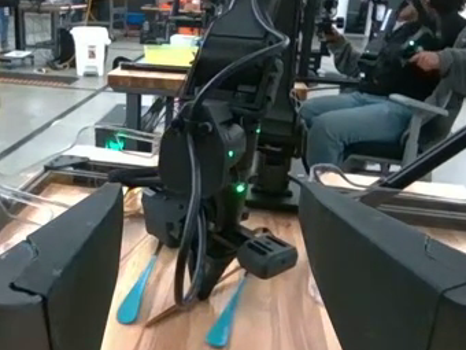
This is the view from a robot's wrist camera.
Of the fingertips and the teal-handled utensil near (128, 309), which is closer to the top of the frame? the fingertips
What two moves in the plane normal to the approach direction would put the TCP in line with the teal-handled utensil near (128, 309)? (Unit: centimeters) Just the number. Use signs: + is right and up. -6.1, -28.1
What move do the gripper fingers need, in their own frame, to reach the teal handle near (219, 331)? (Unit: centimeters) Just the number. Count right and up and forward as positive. 3.3, -28.5, 24.7
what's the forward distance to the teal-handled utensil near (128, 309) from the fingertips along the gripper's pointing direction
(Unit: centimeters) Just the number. 27.3
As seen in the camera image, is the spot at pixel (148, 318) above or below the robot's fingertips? below
